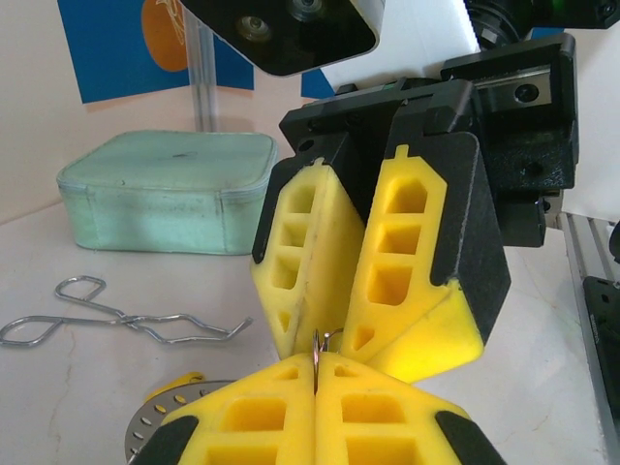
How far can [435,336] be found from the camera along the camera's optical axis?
0.292 feet

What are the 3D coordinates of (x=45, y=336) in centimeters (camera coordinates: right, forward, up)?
(-24.1, 34.2, -9.5)

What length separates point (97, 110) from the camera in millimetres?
646

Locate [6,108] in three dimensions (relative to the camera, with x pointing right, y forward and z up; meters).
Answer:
(-0.425, 0.526, 0.172)

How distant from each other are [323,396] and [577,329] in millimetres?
418

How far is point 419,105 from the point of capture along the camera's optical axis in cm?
10.8

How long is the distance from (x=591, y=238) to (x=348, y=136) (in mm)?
583

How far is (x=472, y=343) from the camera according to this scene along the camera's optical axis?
9.5 cm

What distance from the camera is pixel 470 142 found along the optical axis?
0.308 ft

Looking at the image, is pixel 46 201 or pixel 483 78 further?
pixel 46 201

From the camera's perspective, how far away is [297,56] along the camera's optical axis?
0.375 feet

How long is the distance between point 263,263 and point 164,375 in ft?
0.81

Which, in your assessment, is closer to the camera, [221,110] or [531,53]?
[531,53]

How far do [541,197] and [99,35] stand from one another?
2.364 ft

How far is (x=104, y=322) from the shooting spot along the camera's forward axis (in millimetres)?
360

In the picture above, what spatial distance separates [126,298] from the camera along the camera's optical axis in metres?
0.40

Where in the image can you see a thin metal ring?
(317, 347)

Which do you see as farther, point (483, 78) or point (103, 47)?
point (103, 47)
